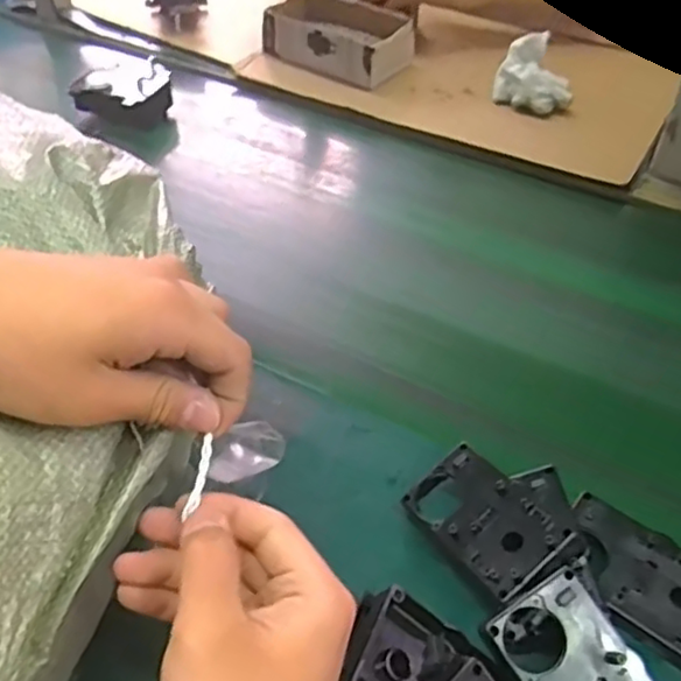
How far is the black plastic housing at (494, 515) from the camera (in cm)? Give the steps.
Opposite edges: (436, 465), (548, 576)
True size ≈ 9.5 cm
Apparent size = √((548 − 436)² + (576 − 465)²) = 158 px
Focal length ≈ 730 px
Distance = focal length × true size / apparent size = 730 × 9.5 / 158 = 43.9 cm
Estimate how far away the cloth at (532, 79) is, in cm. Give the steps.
Opposite edges: (538, 31), (538, 116)
True size ≈ 10.0 cm
Apparent size = 116 − 31 = 85 px
Distance = focal length × true size / apparent size = 730 × 10.0 / 85 = 85.9 cm
